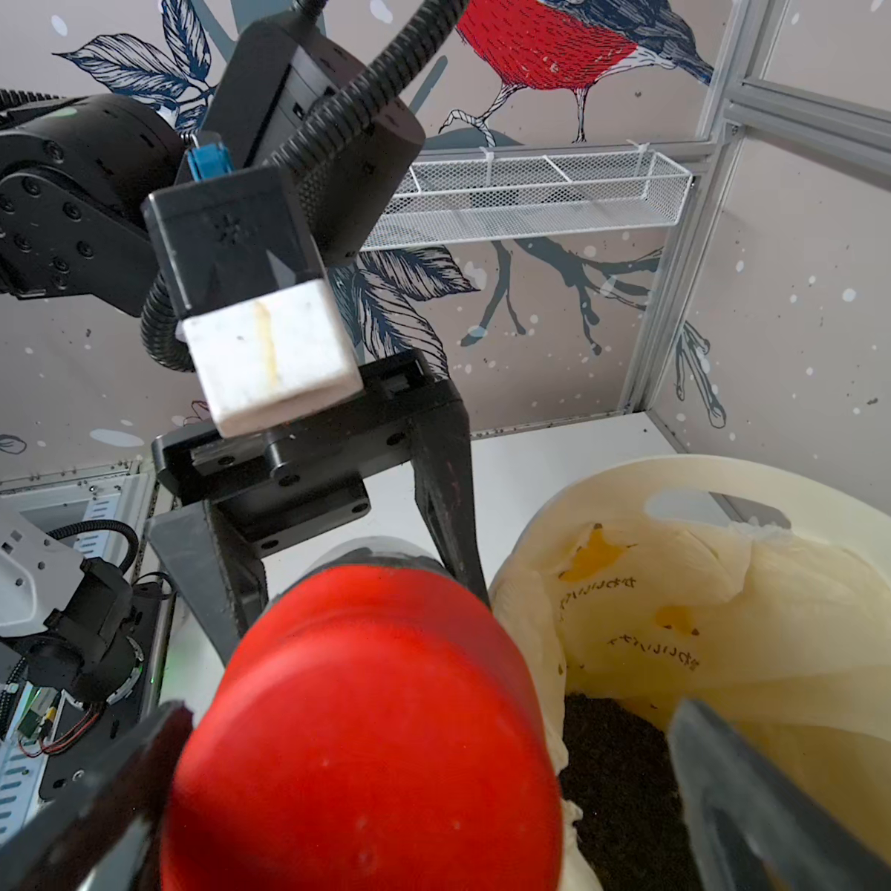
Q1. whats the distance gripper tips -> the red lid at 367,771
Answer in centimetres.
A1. About 2.6 centimetres

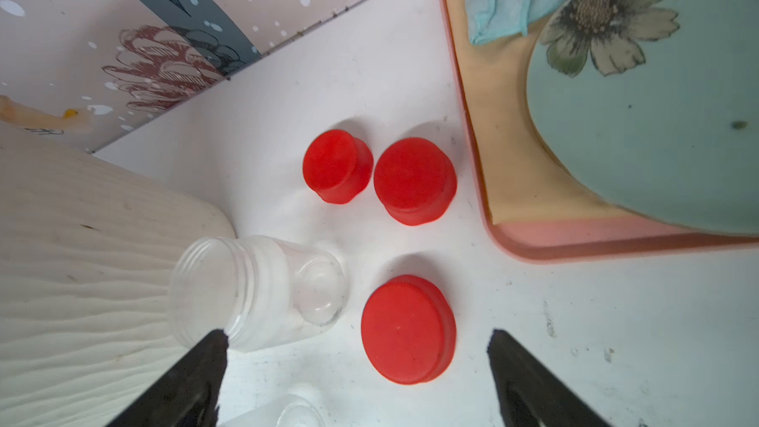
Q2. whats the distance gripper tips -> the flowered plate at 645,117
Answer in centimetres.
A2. About 23.9 centimetres

